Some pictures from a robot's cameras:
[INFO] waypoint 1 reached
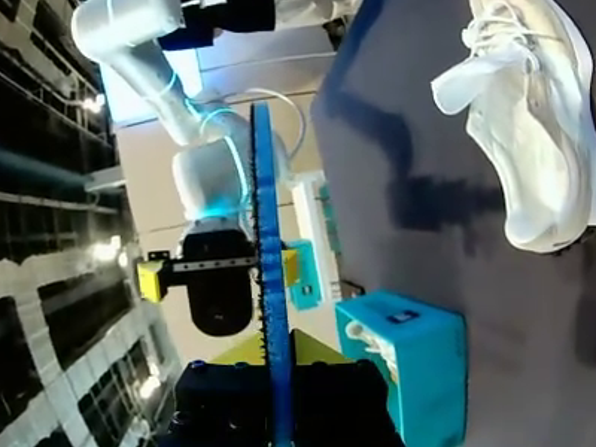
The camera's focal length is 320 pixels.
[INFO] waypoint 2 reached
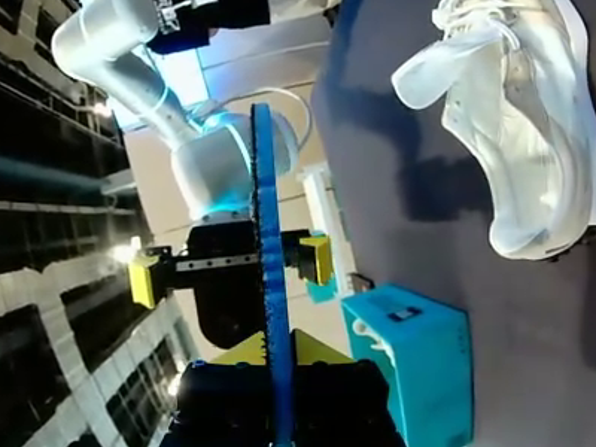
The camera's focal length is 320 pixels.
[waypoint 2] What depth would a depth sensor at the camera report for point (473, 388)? It's 44.0 centimeters away.
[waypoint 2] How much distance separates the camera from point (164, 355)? 581.7 centimeters.
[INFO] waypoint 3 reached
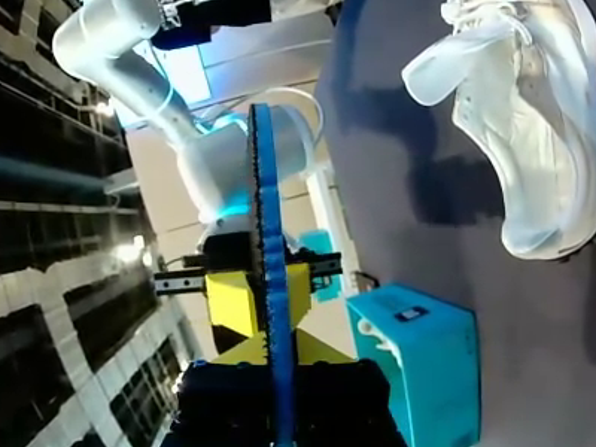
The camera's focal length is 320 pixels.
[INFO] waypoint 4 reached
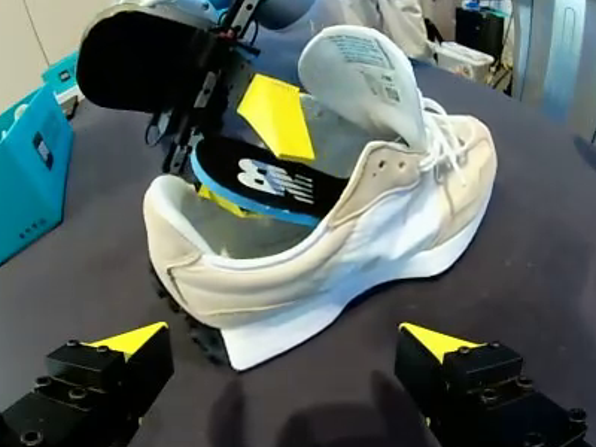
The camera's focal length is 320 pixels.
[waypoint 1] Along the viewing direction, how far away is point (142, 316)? It's 577.5 centimeters away.
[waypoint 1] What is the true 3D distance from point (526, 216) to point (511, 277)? Roughly 17.5 centimeters in a straight line.
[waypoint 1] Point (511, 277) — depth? I'd estimate 34.7 centimeters.
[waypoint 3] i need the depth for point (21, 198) I'd estimate 296.2 centimeters.
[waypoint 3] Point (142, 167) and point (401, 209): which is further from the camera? It would be point (142, 167).
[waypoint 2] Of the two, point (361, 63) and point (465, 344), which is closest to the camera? Point (465, 344) is closest.
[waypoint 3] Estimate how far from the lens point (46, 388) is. About 267.2 centimeters.
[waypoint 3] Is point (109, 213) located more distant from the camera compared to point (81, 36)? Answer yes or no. yes
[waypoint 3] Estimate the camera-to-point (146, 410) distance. Roughly 467.1 centimeters.
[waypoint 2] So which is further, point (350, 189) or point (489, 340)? Point (350, 189) is farther.
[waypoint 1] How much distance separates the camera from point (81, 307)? 416.9 centimeters from the camera.
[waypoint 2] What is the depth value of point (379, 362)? 78.1 centimeters, roughly.
